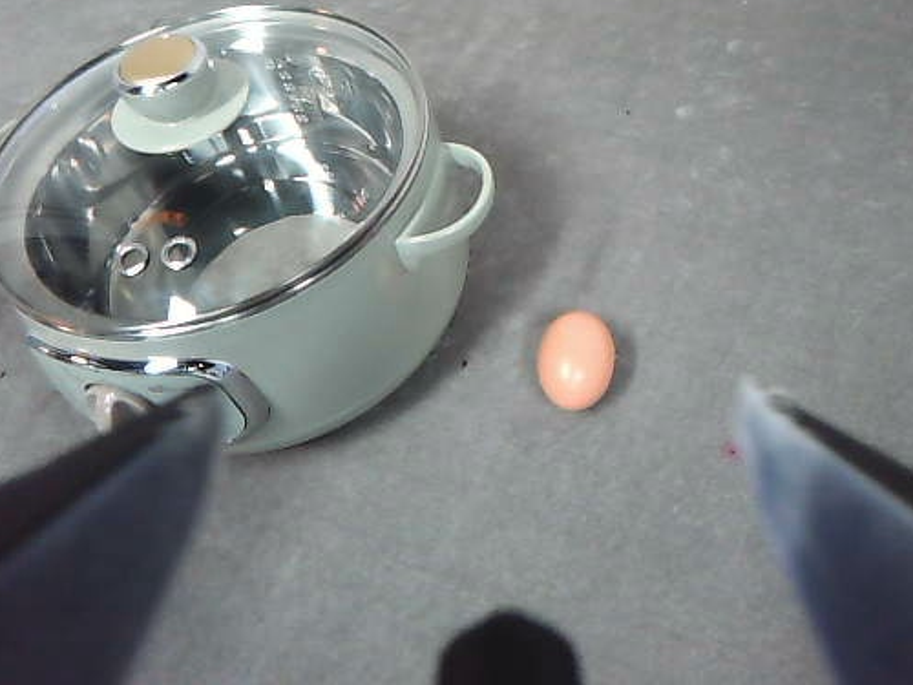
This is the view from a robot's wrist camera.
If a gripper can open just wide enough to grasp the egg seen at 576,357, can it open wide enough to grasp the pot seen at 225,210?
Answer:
No.
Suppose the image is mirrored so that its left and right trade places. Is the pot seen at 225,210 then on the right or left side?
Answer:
Right.
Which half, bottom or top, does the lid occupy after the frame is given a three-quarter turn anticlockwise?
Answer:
Top.
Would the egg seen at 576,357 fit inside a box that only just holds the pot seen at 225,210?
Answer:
Yes.
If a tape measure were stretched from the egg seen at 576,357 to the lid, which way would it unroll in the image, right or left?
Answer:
Left.
